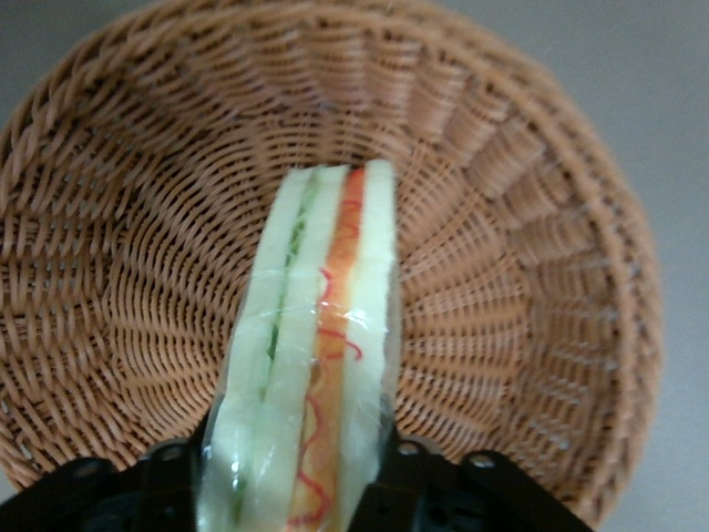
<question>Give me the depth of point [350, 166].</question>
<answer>7.7 in</answer>
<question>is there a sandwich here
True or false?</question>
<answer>true</answer>
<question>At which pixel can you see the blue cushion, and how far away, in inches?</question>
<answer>blue cushion not visible</answer>
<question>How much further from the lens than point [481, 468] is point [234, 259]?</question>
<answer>4.1 in</answer>
